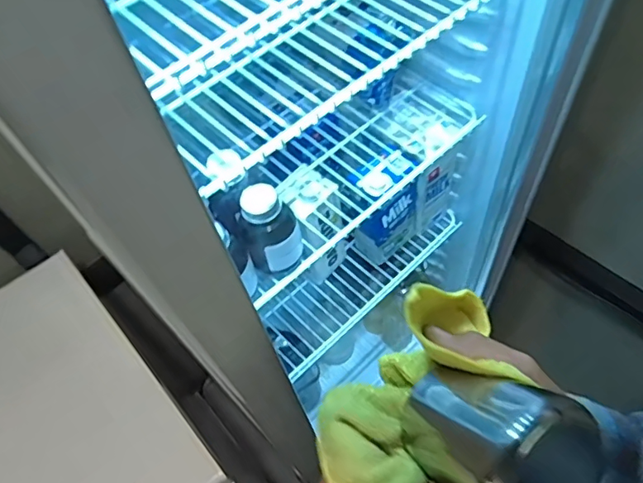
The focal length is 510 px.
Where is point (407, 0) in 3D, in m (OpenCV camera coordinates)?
(0.090, -0.249, 0.535)

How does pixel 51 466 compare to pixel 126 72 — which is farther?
pixel 51 466

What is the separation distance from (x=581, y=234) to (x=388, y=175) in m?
0.43

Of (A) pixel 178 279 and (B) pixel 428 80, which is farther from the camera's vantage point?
(B) pixel 428 80

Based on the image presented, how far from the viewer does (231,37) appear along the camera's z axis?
0.54 metres

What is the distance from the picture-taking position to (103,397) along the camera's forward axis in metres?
1.09

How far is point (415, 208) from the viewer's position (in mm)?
839

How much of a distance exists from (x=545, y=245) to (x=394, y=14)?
2.038ft

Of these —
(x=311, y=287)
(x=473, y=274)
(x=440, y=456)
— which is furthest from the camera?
(x=473, y=274)

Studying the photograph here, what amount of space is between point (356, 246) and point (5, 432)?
0.73 metres

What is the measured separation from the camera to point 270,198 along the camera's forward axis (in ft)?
1.73

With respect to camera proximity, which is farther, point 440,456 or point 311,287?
point 311,287

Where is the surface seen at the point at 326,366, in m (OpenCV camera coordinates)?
(0.015, 0.310, 1.265)

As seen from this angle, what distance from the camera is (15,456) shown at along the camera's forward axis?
37.86 inches

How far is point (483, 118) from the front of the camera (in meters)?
0.70

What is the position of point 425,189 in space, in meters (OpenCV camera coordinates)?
(0.167, -0.082, 0.816)

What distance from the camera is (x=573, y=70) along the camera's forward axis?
1.873ft

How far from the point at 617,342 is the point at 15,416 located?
1187 mm

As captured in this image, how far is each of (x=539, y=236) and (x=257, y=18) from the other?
691 millimetres

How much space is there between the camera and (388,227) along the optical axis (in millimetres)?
821

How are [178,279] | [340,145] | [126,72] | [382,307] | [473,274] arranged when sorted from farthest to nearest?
[382,307], [473,274], [340,145], [178,279], [126,72]

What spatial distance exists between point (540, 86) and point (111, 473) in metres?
1.02

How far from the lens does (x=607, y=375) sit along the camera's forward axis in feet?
3.44
